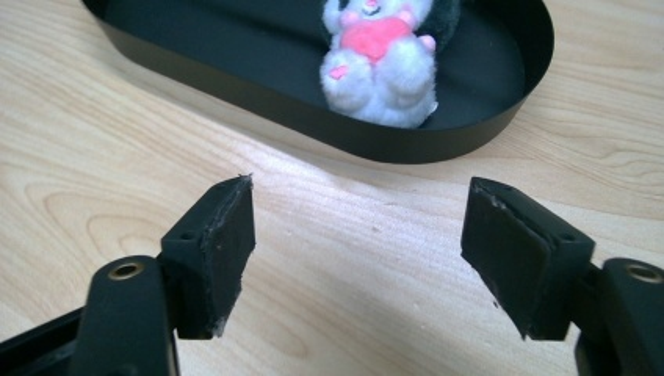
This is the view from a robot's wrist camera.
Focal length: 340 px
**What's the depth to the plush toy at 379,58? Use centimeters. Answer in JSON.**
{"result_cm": 14.5}

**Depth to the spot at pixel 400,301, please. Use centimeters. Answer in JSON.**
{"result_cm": 14.7}

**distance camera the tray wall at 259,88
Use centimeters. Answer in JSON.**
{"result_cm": 17.0}

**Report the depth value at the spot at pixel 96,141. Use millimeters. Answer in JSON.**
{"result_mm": 190}

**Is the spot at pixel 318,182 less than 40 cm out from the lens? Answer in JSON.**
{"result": true}

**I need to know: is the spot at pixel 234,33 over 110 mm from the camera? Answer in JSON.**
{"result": true}

